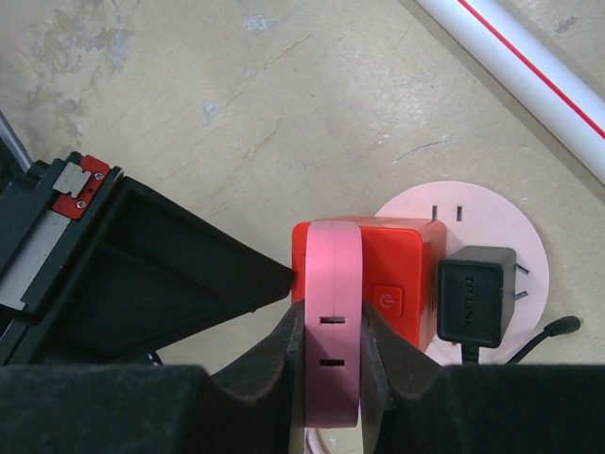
### If something were placed exactly halfway between the flat pink plug adapter at pixel (332, 285) and the black adapter at pixel (474, 299), would it appear to the left of the flat pink plug adapter at pixel (332, 285)?
no

### If the black adapter at pixel (474, 299) is to end up where the flat pink plug adapter at pixel (332, 285) is now, must it go right or left in the camera view?
left

### Which way should a virtual pan shift the view, left or right, so that the red cube socket drifts toward the edge?
left

